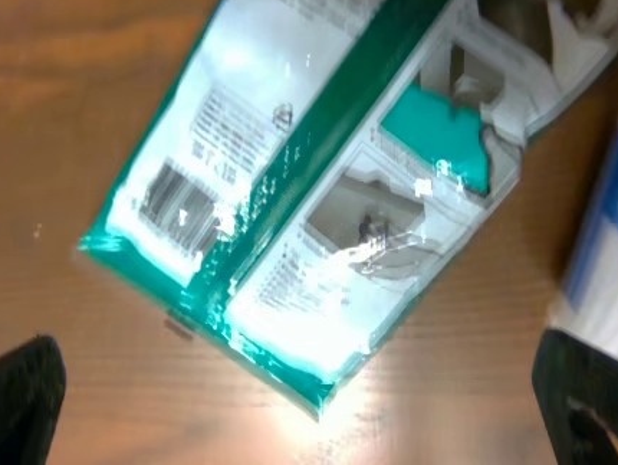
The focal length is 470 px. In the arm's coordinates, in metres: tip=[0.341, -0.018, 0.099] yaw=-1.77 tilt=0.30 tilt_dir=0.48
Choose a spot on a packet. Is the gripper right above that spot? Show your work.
Packet: at (318, 176)
Going straight down, the gripper lands at: (336, 247)
Error right in the picture ~ -0.008 m
Error up in the picture ~ 0.029 m
Picture right, in the arm's axes = (cos(yaw), sin(yaw)) = (cos(-1.77), sin(-1.77)) = (-0.198, -0.980)
Picture up, in the arm's axes = (-sin(yaw), cos(yaw)) = (0.980, -0.198)
Move = error right * picture right + error up * picture up = -0.008 * (-0.198, -0.980) + 0.029 * (0.980, -0.198) = (0.030, 0.002) m
Goal = tip + move = (0.341, -0.018) + (0.030, 0.002) = (0.371, -0.016) m
Length of the move = sqrt(0.030**2 + 0.002**2) = 0.030 m
Lined up (within 0.02 m)? 0.030 >= 0.02, so no
